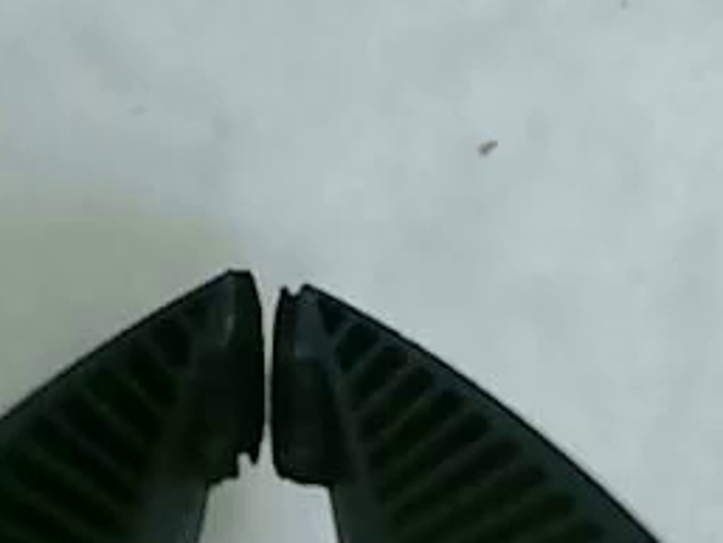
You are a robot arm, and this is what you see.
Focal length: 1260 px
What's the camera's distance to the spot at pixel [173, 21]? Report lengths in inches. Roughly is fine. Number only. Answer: 7
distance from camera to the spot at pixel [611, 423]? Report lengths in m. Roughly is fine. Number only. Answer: 0.17
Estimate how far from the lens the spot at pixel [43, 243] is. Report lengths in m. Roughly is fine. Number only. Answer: 0.16
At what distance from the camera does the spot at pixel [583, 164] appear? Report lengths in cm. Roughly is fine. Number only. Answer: 17
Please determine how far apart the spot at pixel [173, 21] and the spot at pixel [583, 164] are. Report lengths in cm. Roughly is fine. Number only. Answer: 6
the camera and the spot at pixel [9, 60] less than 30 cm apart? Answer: Yes.
